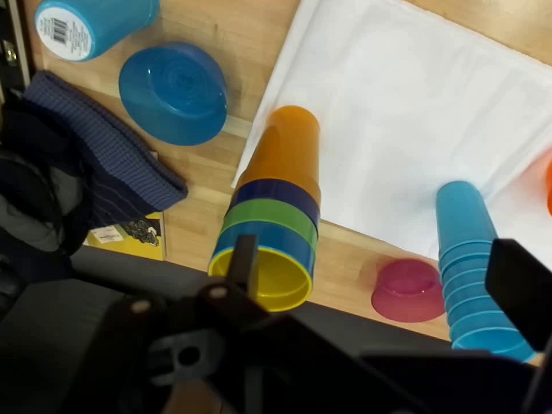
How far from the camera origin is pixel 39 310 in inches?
105.91

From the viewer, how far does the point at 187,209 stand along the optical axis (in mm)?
654

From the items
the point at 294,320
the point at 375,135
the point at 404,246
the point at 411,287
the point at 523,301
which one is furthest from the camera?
the point at 411,287

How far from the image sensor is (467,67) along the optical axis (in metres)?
0.433

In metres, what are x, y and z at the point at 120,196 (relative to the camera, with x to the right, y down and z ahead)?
(-0.217, -0.014, 0.604)

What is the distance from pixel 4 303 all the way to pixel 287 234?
10.567 feet

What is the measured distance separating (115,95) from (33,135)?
10.6cm

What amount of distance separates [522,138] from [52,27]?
49.1 cm

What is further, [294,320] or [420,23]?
[420,23]

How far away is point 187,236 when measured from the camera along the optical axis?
0.696 metres

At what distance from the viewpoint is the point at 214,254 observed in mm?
351

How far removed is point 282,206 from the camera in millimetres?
361

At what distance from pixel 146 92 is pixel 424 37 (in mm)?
319

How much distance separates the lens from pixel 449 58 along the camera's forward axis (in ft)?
1.410

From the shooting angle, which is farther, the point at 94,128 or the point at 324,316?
the point at 324,316

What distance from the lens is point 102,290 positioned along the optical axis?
2907 millimetres

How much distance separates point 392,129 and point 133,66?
300mm

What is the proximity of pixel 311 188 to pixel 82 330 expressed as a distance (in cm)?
269.2

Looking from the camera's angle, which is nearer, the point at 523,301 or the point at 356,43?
the point at 523,301

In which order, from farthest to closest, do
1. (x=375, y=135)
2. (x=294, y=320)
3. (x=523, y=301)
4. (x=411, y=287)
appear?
(x=411, y=287), (x=375, y=135), (x=523, y=301), (x=294, y=320)

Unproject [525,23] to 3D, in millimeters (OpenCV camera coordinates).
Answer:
(243, -179, 397)

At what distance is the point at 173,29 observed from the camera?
0.460 meters

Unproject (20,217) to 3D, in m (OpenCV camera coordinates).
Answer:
(-0.338, 0.014, 0.580)
